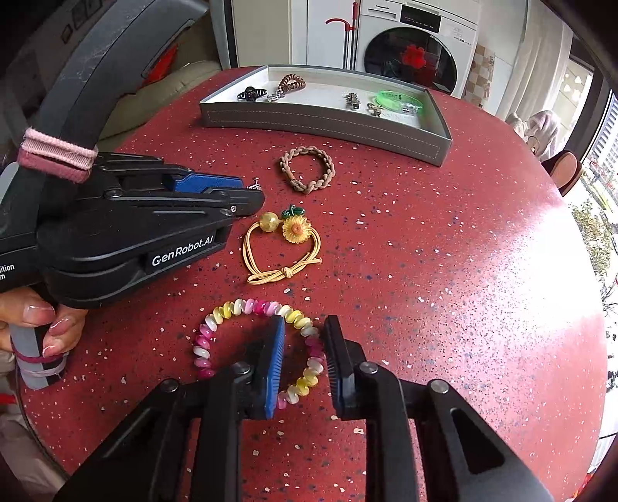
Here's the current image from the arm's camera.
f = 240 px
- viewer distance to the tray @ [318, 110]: 200mm
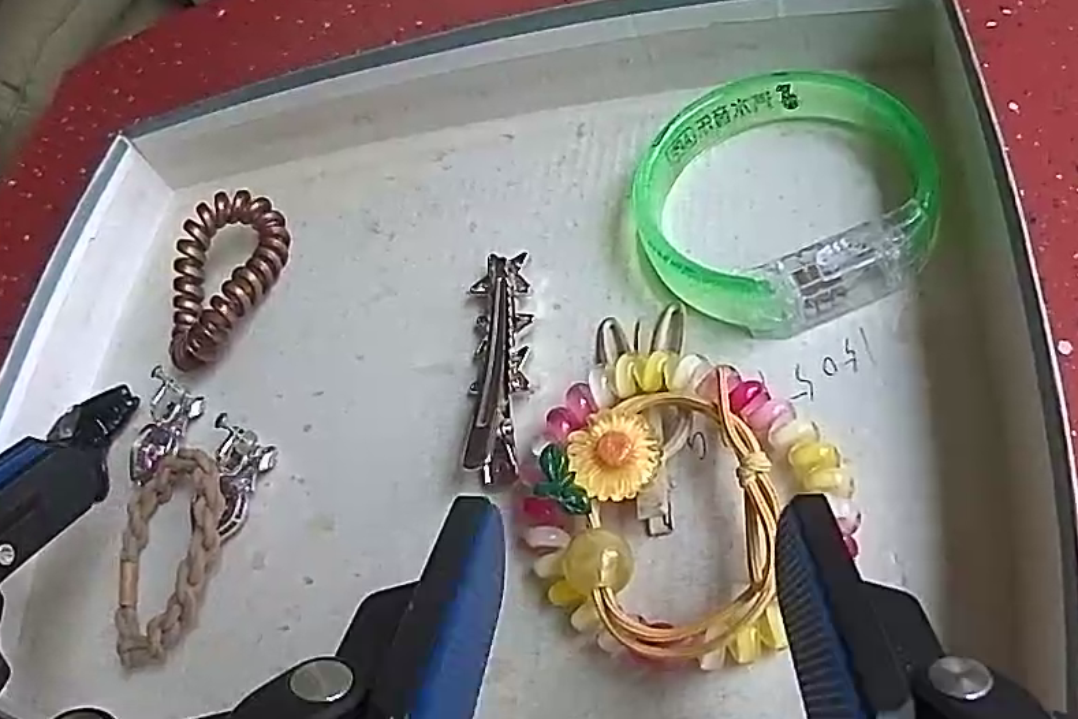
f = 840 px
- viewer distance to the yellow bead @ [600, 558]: 153mm
